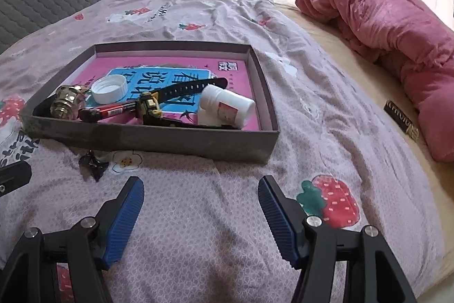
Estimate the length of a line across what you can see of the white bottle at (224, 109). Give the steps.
Physical size ≈ 2.8 cm
Opposite edges: (220, 120), (232, 91)
Size in the image = √((232 − 220)² + (120 − 91)²) = 31 px
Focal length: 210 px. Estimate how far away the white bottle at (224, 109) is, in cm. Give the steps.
Depth = focal length × physical size / size in the image = 210 × 2.8 / 31 = 19.0 cm
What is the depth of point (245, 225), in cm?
14.9
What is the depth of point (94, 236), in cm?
6.5
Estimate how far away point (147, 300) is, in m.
0.105
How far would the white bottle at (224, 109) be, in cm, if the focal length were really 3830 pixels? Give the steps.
Depth = focal length × physical size / size in the image = 3830 × 2.8 / 31 = 345.9 cm
